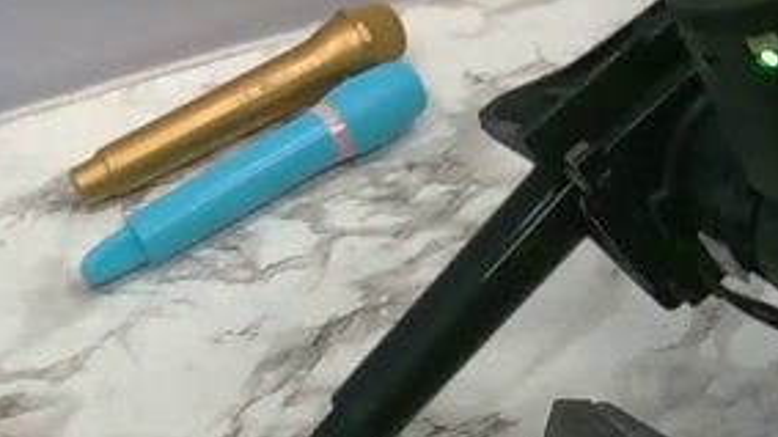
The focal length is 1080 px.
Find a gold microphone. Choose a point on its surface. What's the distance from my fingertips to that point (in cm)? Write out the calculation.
Where the fingertips would meet: at (241, 432), depth ~ 14.9 cm
Gold microphone: at (364, 37), depth ~ 67.7 cm
Ahead = object depth - fingertip depth = 67.7 - 14.9 = 52.8 cm
Right of the fingertips ~ 5.4 cm
Down from the fingertips ~ -18.2 cm
Total distance = sqrt(ahead**2 + right**2 + down**2) = sqrt(52.8**2 + 5.4**2 + (-18.2)**2) = 56.1 cm
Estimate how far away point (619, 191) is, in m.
0.366
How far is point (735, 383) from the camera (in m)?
0.565
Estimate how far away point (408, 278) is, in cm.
61.7
